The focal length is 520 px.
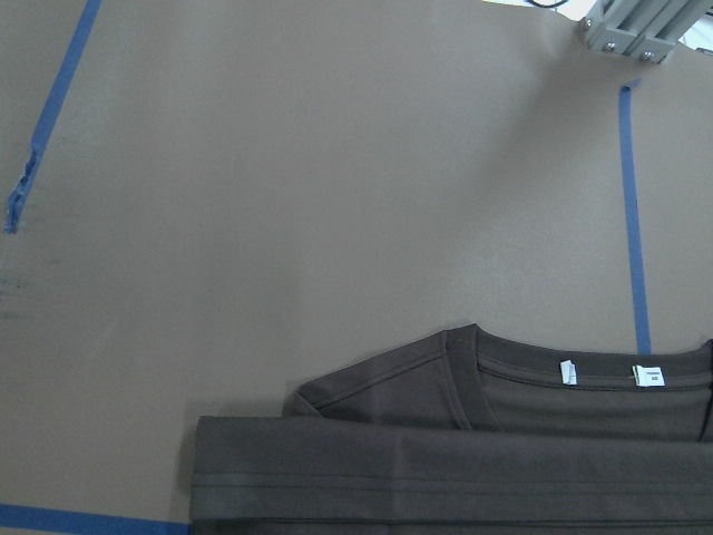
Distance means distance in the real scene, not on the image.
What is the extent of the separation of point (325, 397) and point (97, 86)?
0.248 metres

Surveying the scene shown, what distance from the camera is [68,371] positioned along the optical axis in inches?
10.85

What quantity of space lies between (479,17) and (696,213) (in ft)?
0.738

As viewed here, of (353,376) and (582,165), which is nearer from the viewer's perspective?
(353,376)

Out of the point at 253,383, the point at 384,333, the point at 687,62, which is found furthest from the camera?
the point at 687,62

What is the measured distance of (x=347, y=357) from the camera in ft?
0.997

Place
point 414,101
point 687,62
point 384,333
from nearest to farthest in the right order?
point 384,333 → point 414,101 → point 687,62

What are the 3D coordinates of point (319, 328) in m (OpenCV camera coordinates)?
(-0.022, 0.034, 0.307)

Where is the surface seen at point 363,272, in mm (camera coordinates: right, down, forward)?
(4, 1, 323)

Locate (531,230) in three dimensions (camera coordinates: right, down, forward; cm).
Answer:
(12.0, -2.8, 35.4)

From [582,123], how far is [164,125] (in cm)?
30.3

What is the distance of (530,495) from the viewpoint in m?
0.291

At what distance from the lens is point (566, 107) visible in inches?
15.65

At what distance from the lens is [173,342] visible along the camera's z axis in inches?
11.42

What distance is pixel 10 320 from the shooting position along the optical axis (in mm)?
279

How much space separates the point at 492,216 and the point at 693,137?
0.196 meters

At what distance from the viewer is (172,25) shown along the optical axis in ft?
1.191

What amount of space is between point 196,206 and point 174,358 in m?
0.094

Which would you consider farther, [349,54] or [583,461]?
[349,54]

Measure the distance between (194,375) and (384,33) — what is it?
28.2 cm

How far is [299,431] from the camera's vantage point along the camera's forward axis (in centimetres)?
28.2

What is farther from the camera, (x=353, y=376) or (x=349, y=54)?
(x=349, y=54)

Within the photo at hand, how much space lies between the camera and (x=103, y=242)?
0.303 metres
